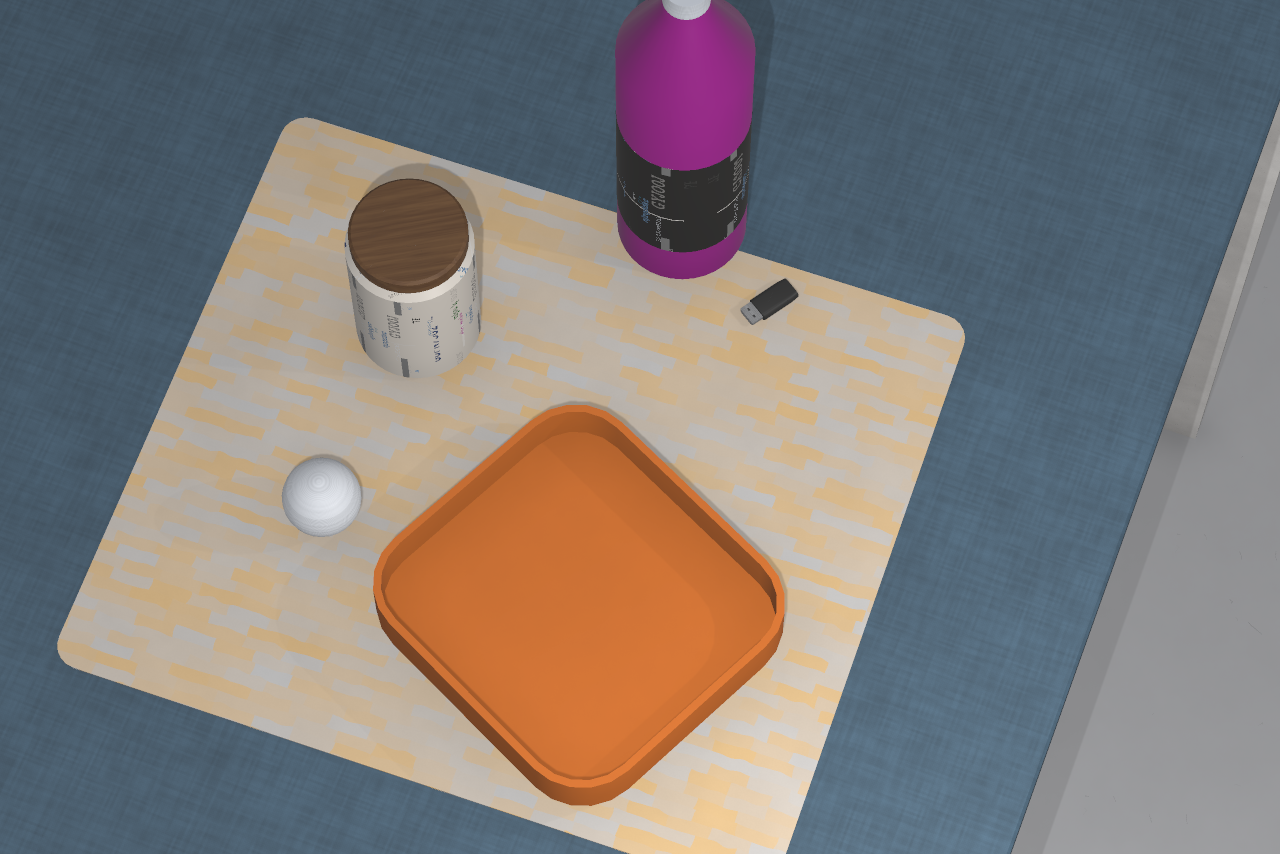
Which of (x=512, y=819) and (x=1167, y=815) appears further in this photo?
(x=1167, y=815)

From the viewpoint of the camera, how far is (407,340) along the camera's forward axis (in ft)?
8.367

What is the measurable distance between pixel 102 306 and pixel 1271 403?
133.5 cm

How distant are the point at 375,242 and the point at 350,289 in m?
0.070

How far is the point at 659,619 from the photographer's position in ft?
8.313

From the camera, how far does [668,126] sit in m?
2.448

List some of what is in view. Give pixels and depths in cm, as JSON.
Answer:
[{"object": "ball", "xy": [321, 497], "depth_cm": 251.9}, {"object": "plug", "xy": [769, 301], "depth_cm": 262.4}]

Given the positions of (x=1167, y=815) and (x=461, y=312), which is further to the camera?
(x=1167, y=815)

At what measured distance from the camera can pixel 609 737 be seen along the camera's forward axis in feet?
8.203

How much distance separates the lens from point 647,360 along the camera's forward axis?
2614 mm

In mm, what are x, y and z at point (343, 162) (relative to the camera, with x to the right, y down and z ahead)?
(-203, -181, 2677)

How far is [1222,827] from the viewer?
11.180ft

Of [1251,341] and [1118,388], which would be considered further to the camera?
[1251,341]

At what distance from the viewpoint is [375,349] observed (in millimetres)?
2584

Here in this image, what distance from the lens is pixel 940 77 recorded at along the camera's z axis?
8.876 feet

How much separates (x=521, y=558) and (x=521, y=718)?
111mm

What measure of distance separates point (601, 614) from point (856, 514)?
18.2 centimetres

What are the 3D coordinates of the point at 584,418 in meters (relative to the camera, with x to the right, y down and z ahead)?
(-0.037, -0.006, 2.569)
